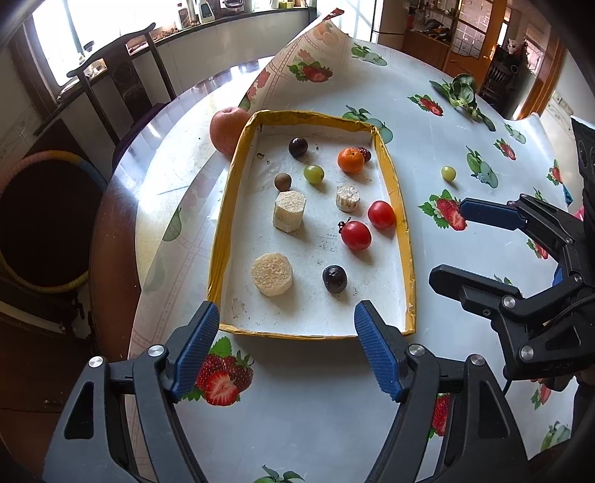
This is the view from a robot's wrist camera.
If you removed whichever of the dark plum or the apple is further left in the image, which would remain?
The dark plum.
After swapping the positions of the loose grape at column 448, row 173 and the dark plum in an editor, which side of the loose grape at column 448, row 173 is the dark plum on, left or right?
Right.
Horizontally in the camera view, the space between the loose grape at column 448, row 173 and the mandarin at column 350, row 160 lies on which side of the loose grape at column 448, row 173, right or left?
Left.
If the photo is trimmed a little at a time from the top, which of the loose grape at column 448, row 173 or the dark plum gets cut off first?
The loose grape.
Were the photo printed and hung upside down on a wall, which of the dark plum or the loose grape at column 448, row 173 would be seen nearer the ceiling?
The dark plum.
